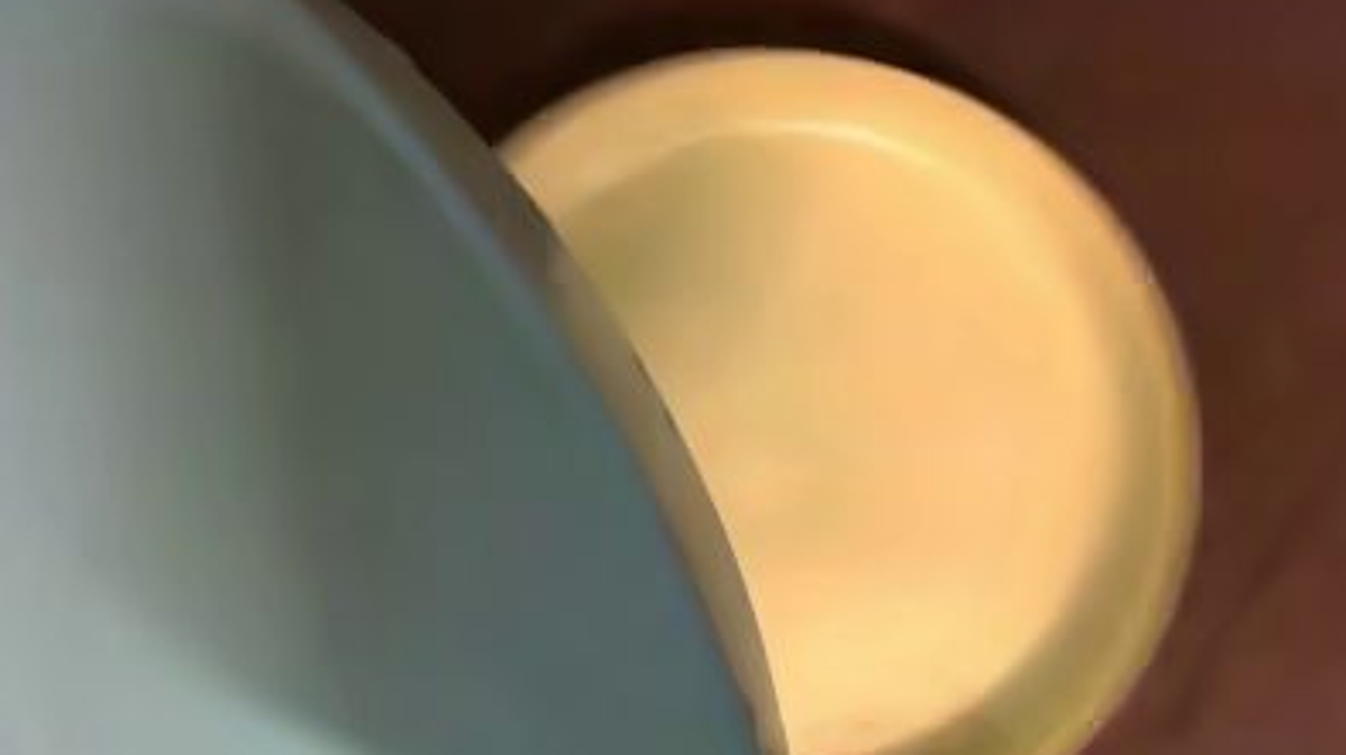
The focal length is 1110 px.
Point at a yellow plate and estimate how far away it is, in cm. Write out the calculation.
Pixel: (869, 271)
Endpoints: (749, 51), (1079, 741)
Size in pixels = √((1079 − 749)² + (741 − 51)²) = 765 px
True size ≈ 18.0 cm
Distance from the camera = focal length × true size / size in pixels = 1110 × 18.0 / 765 = 26.1 cm
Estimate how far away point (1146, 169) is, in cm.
27.3
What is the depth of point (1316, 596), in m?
0.278
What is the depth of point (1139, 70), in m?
0.272
